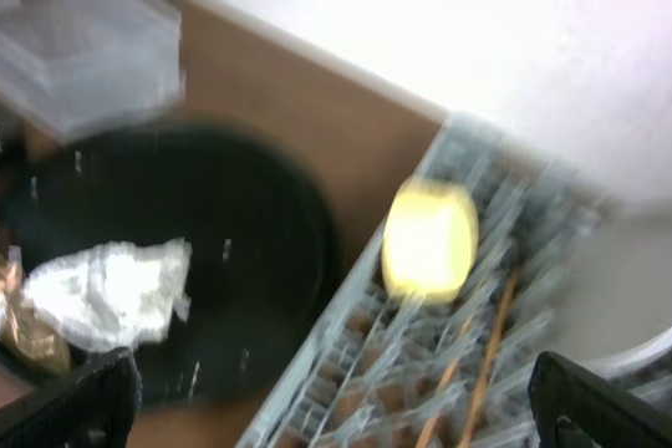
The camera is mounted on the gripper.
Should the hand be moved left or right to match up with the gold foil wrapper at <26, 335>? left
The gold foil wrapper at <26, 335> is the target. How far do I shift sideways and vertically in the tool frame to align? 0.240 m to the left, then 0.141 m down
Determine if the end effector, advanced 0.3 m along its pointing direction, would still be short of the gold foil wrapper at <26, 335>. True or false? false
